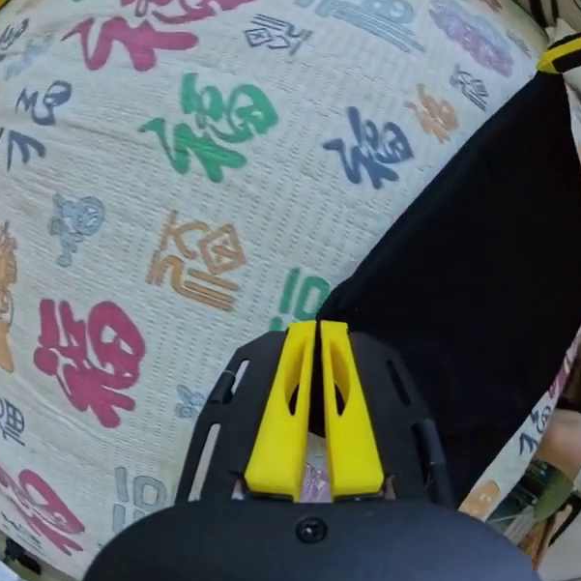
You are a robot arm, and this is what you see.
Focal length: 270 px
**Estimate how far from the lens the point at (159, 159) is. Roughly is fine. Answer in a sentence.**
I'd estimate 7 inches.

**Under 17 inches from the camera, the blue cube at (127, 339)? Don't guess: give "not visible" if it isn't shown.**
not visible

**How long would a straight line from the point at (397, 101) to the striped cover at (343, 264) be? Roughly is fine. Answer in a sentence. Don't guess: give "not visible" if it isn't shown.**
not visible

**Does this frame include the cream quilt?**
yes

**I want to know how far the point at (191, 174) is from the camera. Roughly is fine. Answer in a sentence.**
Its depth is about 8 inches.

